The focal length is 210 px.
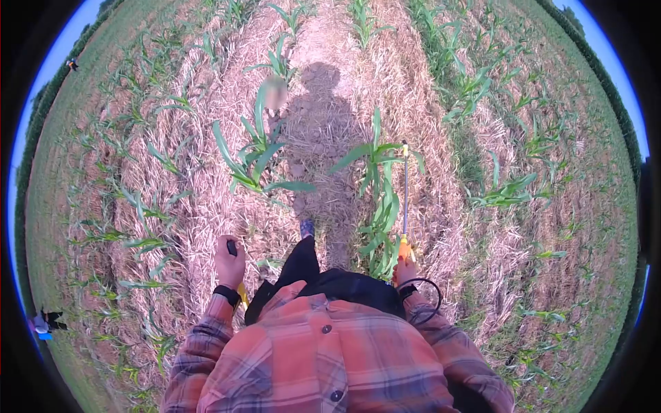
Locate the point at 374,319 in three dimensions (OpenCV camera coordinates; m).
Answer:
(0.055, 0.142, 0.249)

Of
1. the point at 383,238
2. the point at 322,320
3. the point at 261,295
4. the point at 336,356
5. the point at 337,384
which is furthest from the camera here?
the point at 383,238

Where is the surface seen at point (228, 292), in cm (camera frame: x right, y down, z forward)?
(-22.1, 17.4, 38.9)

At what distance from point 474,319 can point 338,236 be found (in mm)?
1178

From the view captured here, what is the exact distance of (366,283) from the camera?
0.368 metres

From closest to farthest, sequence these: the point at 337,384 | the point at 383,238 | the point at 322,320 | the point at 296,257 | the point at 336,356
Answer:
1. the point at 337,384
2. the point at 336,356
3. the point at 322,320
4. the point at 296,257
5. the point at 383,238

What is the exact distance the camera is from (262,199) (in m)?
1.298

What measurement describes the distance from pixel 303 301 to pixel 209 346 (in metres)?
0.203

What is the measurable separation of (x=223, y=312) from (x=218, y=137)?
0.801 meters

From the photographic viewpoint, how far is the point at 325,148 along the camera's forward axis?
125.9cm

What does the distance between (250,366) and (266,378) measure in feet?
0.081

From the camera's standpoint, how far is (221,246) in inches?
16.45

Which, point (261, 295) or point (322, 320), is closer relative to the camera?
point (322, 320)

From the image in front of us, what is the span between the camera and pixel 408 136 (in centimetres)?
131.9

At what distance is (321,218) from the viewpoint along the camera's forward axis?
1235mm

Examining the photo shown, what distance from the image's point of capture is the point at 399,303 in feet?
1.249

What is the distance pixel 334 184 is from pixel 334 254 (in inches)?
16.39

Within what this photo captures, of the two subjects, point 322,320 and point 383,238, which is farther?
point 383,238

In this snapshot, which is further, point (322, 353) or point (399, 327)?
point (399, 327)

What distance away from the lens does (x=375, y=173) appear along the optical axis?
43.80 inches

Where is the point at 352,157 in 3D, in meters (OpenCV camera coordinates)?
(0.124, -0.336, 1.281)

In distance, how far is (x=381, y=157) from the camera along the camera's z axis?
107.3 cm

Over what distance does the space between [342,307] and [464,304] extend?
4.470 feet
